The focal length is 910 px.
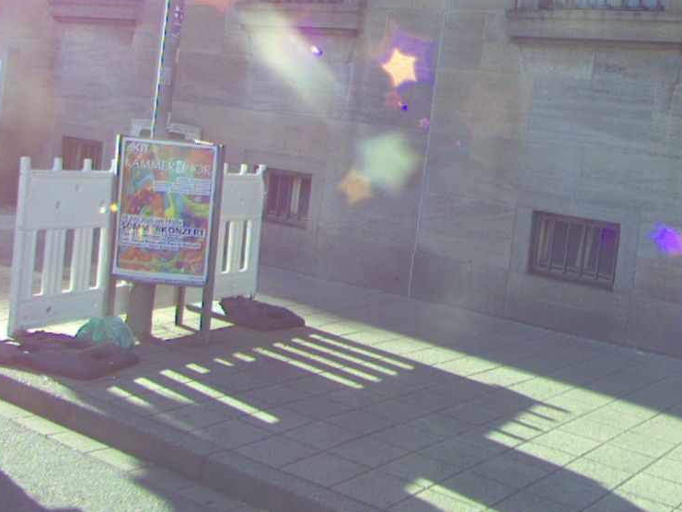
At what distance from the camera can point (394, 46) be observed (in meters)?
8.55

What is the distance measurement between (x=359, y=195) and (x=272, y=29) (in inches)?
78.9

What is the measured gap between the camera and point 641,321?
22.9ft

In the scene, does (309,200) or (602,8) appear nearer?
(602,8)

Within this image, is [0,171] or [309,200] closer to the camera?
[309,200]

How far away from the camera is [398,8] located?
8.50 m

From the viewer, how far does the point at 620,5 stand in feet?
24.0

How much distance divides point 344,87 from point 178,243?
3.43 meters

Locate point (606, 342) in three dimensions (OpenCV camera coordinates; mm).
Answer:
(2134, 679, 7173)

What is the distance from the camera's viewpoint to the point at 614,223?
7113 millimetres

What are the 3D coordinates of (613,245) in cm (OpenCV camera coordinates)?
(228, -8, 740)

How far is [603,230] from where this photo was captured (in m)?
7.34

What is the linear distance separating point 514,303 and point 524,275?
24 cm

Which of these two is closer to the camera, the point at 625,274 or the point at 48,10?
the point at 625,274

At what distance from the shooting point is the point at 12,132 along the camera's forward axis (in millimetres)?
12404

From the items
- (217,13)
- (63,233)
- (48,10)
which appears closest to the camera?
(63,233)

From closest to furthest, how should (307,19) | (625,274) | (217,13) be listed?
(625,274) → (307,19) → (217,13)

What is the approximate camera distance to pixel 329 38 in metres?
9.07

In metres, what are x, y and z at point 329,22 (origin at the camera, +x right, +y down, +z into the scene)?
(-0.10, -2.21, 8.94)

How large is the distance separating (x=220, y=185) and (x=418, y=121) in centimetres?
290

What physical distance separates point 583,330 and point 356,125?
298 centimetres

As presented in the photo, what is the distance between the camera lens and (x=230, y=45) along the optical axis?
32.8ft

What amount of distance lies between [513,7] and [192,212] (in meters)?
3.44
